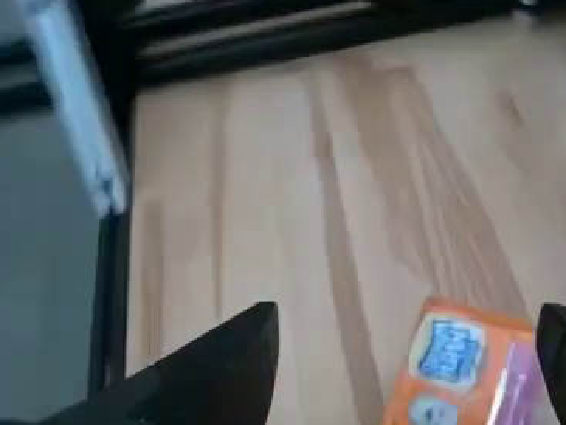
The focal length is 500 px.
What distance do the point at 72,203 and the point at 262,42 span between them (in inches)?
7.06

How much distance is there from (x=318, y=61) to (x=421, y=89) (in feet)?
0.276

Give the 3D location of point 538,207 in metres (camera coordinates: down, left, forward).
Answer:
(-0.004, -0.158, 0.291)

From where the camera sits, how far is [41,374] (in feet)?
0.968

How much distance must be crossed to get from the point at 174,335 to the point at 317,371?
84 millimetres

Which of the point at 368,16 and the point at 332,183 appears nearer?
the point at 332,183

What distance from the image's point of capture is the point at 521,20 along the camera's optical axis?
0.379 meters

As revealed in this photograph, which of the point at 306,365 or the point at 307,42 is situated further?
the point at 307,42

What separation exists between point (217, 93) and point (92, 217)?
0.418 feet

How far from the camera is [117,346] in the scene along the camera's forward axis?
0.295 m

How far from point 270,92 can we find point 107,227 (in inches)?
5.87

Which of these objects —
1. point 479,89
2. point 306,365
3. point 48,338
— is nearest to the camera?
point 306,365

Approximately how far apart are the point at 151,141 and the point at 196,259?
0.352 ft

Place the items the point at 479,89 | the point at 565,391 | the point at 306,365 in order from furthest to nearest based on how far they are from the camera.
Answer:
the point at 479,89 > the point at 306,365 > the point at 565,391

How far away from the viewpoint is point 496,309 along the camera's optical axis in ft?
0.857

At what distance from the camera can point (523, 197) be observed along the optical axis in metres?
0.296

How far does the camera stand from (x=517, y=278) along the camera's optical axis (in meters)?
0.269

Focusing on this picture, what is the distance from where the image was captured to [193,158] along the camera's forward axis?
1.186 ft

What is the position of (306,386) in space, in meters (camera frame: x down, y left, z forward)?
(0.092, -0.013, 0.260)

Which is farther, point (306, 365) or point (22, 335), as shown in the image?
point (22, 335)

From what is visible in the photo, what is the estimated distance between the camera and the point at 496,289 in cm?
26.8

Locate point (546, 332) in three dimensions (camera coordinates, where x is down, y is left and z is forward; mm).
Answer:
(24, -53, 93)

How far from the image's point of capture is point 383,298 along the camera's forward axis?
0.912 feet
